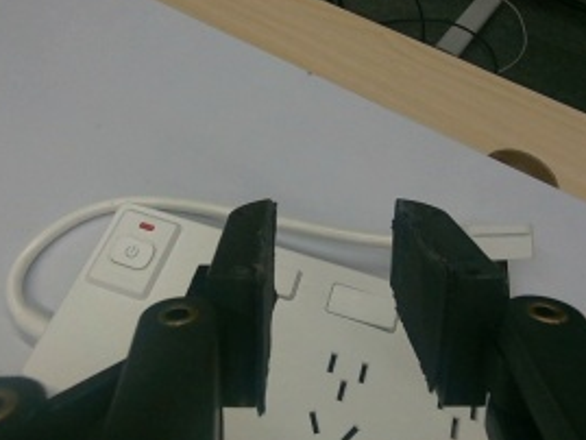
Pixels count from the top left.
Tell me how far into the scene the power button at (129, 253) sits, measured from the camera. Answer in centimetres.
20.8 cm
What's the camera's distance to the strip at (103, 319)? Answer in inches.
7.7 in
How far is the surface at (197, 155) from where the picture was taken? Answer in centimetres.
27.1 cm
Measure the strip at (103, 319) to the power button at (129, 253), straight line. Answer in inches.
1.2 in
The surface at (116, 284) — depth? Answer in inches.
7.9 in
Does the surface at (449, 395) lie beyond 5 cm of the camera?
Yes
